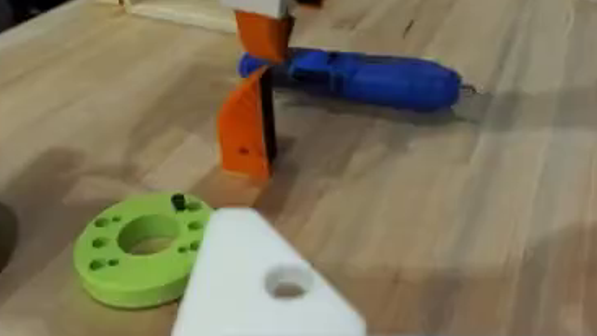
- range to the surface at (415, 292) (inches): 14.3
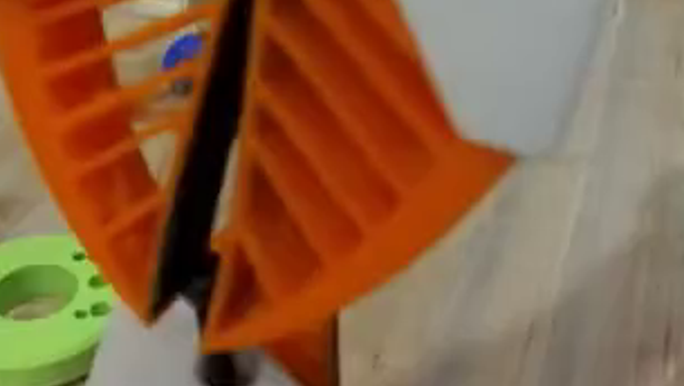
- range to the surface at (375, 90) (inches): 5.0
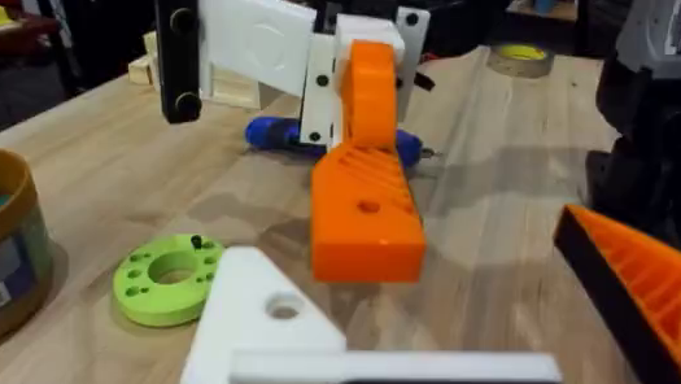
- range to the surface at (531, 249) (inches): 16.9
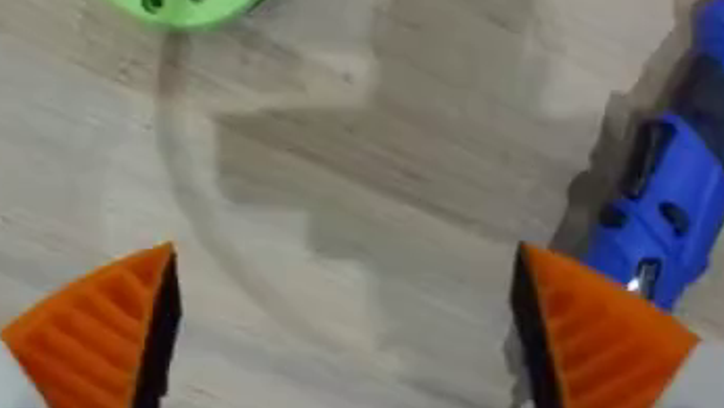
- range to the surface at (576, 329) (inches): 5.8
